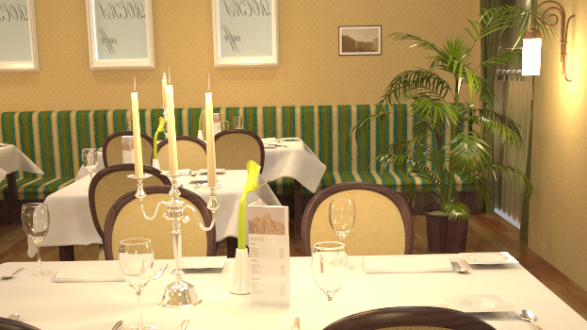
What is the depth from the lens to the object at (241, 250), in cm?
244.5
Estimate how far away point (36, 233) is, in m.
2.646
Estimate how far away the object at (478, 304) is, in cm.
220.0
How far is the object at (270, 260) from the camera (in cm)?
231.5
